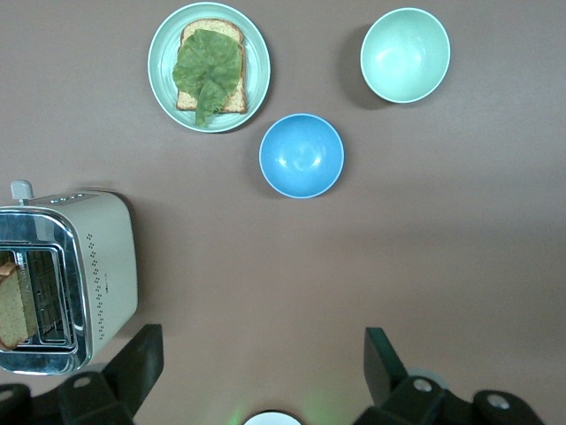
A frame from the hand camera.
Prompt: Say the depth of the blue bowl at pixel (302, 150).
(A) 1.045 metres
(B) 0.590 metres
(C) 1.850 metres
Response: (B) 0.590 metres

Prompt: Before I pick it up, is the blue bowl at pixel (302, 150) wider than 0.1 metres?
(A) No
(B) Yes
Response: (B) Yes

